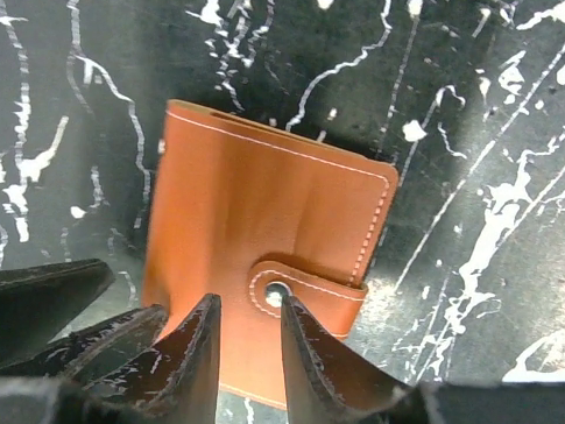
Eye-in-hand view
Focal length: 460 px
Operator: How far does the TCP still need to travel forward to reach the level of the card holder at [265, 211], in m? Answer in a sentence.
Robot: It's 0.027 m.
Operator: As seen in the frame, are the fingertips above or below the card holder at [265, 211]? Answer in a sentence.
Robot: The fingertips appear below the card holder at [265, 211] in the frame.
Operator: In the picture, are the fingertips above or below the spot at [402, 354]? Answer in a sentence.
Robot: In the picture, the fingertips are above the spot at [402, 354].
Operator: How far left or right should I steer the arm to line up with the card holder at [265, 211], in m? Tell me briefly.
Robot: Estimate: 0.004 m to the right.
